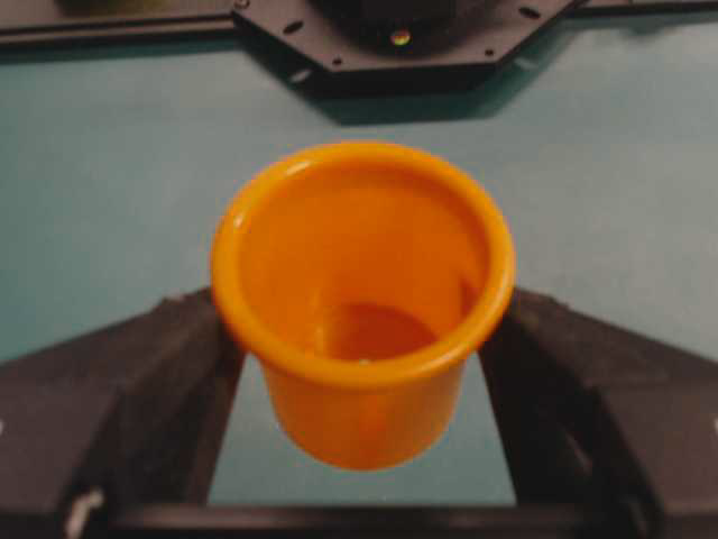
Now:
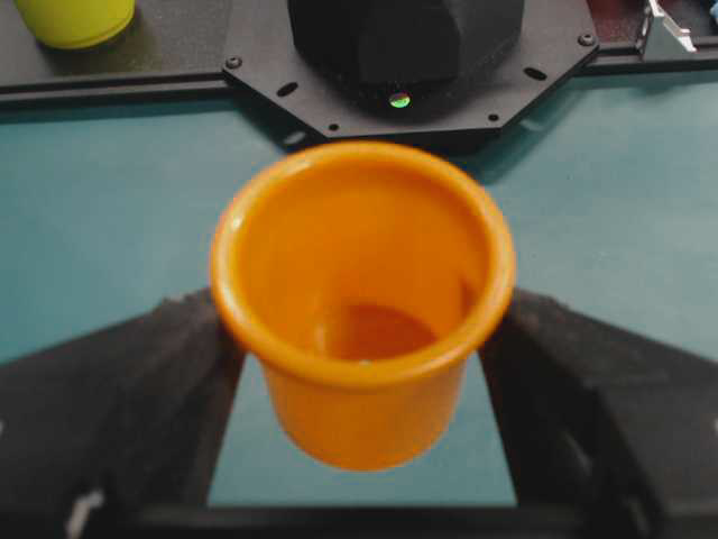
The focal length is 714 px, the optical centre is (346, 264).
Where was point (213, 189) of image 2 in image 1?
[223, 121]
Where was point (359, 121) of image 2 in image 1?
[362, 57]
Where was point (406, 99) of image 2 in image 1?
[407, 36]
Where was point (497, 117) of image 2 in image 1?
[493, 52]
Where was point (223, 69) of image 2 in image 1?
[232, 9]
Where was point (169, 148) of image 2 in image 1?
[180, 84]
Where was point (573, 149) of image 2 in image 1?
[565, 84]
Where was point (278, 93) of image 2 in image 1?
[285, 31]
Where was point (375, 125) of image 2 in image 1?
[377, 60]
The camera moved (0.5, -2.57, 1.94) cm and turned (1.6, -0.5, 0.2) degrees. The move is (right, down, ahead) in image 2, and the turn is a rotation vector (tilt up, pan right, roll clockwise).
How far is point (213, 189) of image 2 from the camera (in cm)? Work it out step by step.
Same point in image 1: (223, 121)
Lens distortion: small
Without the rotation = (223, 121) rotated by (-1.6, 0.5, -0.2) degrees = (230, 142)
Shift in y = 142 - 189 = -47 px
Pixels from centre = 142 - 264 = -122 px
Depth = (focal length * move down - pixels from centre * move ahead) / shift = (714 * (-2.57) - (-122) * 1.94) / (-47) = (-1834.98 - (-236.68)) / (-47) = -1598.3 / (-47) = 34.0 cm
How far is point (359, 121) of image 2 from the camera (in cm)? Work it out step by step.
Same point in image 1: (362, 57)
Lens distortion: small
Without the rotation = (362, 57) rotated by (-1.6, 0.5, -0.2) degrees = (367, 78)
Shift in y = 78 - 121 = -43 px
Pixels from centre = 78 - 264 = -186 px
Depth = (focal length * move down - pixels from centre * move ahead) / shift = (714 * (-2.57) - (-186) * 1.94) / (-43) = (-1834.98 - (-360.84)) / (-43) = -1474.14 / (-43) = 34.3 cm
